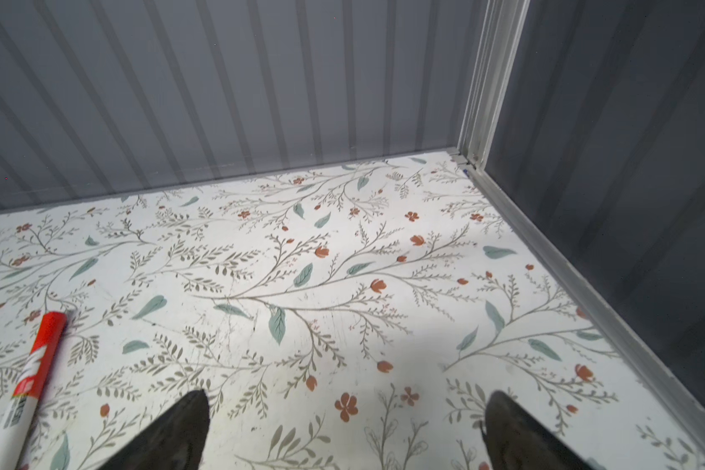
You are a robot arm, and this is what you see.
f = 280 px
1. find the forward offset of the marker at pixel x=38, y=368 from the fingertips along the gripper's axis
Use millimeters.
99
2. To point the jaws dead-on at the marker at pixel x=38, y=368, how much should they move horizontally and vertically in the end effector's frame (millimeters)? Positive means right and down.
[-242, 94]
